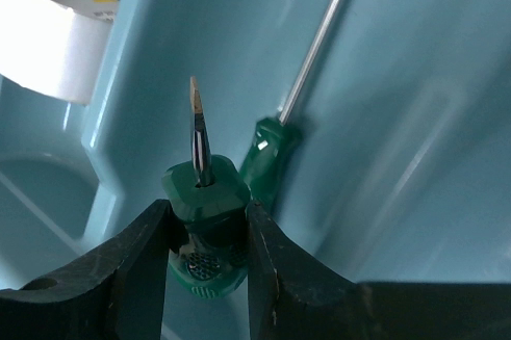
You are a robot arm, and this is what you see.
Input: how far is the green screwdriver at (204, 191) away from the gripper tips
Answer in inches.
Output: 0.7 inches
